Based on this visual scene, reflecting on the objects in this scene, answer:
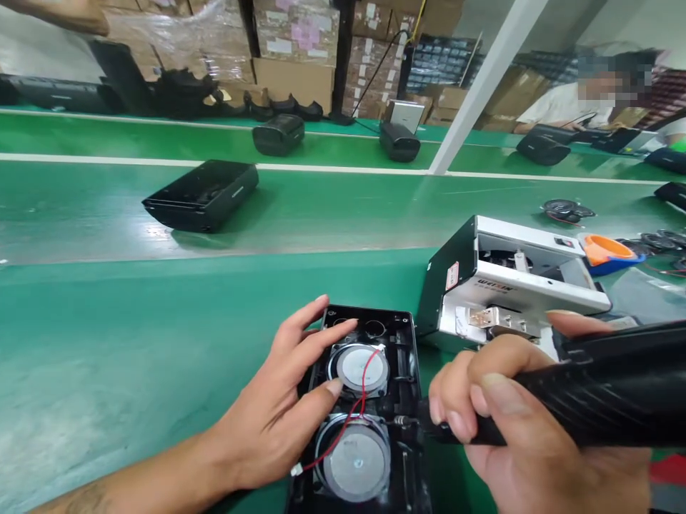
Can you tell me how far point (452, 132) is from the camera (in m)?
0.59

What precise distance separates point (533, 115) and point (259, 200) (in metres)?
1.95

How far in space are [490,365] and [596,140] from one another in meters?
2.10

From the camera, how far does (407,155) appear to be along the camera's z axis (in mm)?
736

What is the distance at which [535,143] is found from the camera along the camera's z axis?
0.89m

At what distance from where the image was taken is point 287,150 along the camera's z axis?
66.4 cm

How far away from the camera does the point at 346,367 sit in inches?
8.50

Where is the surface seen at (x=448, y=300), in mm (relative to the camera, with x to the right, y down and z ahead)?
(119, 65, 248)

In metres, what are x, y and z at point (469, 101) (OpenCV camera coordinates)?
(0.301, -0.488, 0.522)

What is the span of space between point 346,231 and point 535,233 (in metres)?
0.29

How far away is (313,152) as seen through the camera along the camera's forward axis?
32.14 inches

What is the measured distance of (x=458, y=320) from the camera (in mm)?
232

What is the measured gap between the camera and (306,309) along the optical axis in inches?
9.01

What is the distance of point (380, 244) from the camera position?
1.387 ft

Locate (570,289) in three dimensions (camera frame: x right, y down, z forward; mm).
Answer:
(208, 39, 196)

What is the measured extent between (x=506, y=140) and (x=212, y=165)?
2104mm
